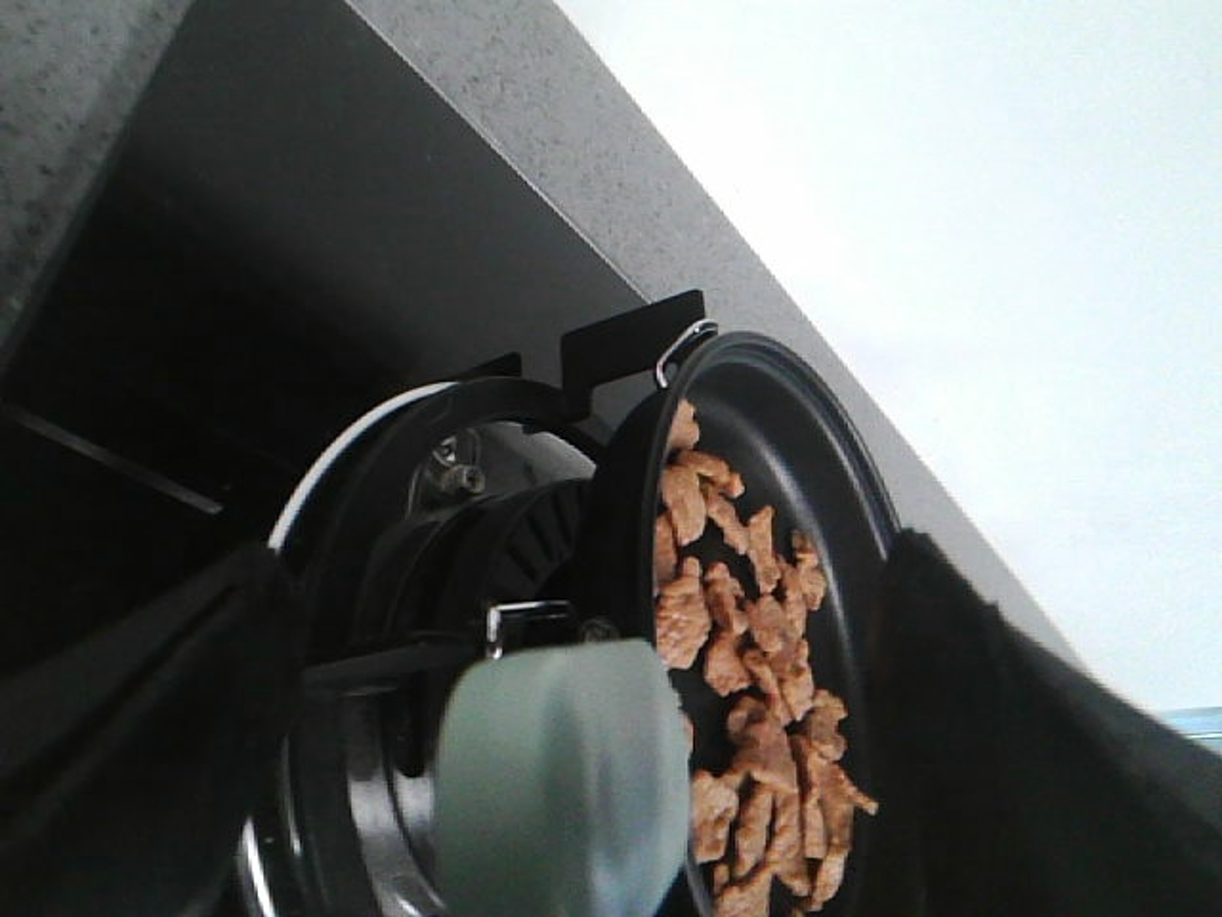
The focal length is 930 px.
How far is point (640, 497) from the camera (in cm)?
17.9
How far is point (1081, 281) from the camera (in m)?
0.483
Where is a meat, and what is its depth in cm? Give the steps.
Position in the image: (680, 619)
Endpoints: (682, 564), (682, 667)
Apparent size = 667 - 564 = 103 px
True size ≈ 2.4 cm
Distance from the camera = focal length × true size / apparent size = 930 × 2.4 / 103 = 21.7 cm
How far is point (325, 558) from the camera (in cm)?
19.5
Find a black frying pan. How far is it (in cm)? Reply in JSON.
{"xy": [770, 415], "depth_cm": 27.0}
